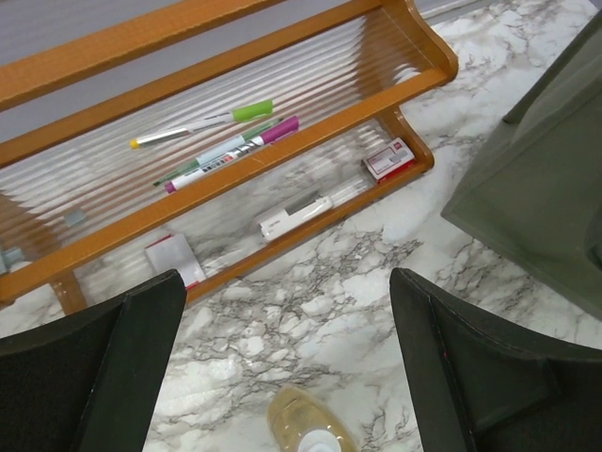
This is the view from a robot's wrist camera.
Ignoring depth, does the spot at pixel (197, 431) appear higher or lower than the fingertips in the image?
lower
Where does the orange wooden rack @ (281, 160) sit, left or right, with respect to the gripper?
left
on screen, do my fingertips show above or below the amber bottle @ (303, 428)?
above
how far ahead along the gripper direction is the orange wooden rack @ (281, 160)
0.196 m
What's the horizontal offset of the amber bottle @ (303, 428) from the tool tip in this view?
right by 0.006 m
